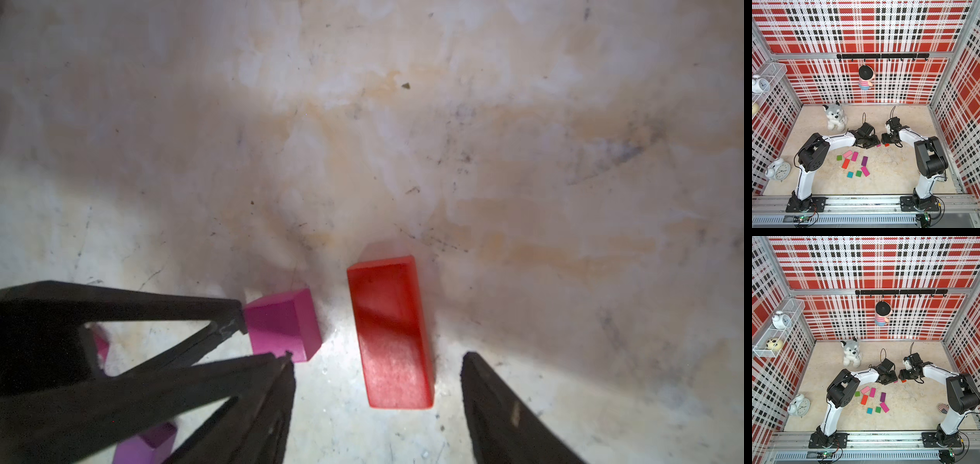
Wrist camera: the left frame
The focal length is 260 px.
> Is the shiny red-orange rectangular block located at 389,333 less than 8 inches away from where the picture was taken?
Yes.
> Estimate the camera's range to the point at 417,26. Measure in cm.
11.6 centimetres.
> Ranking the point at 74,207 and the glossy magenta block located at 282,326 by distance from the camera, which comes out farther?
The point at 74,207.
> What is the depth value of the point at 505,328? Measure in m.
0.114 metres.
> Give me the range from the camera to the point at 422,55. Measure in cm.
11.6 centimetres.
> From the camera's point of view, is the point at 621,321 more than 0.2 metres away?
No.
